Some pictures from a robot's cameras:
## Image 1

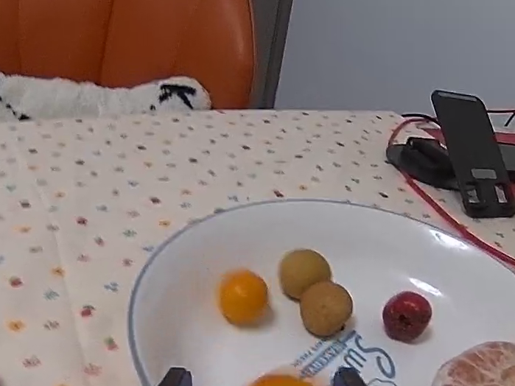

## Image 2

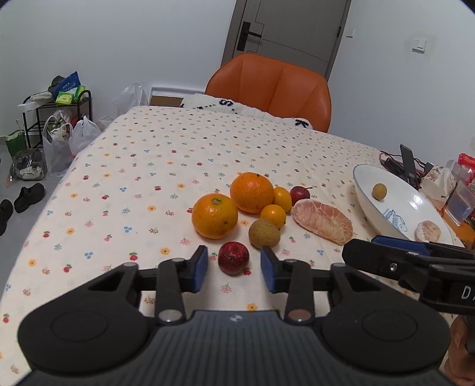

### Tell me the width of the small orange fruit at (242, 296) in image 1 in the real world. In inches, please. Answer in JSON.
{"value_in": 0.9}

